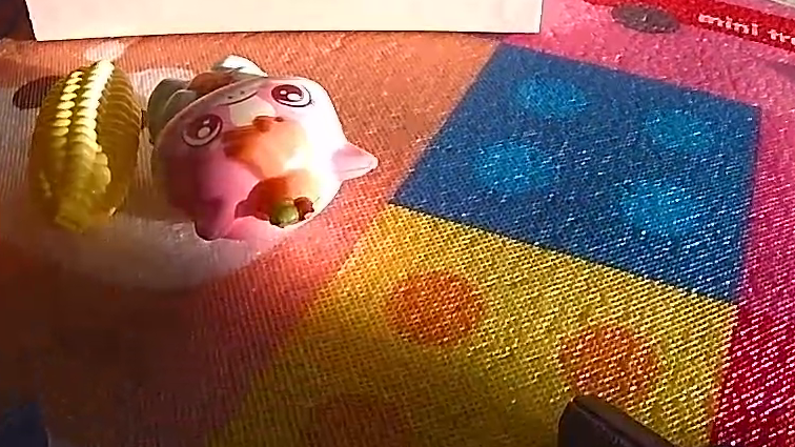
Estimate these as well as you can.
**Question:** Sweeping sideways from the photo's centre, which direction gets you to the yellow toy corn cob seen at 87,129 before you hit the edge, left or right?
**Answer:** left

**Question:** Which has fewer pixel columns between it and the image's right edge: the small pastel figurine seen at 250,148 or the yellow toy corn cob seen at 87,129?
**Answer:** the small pastel figurine

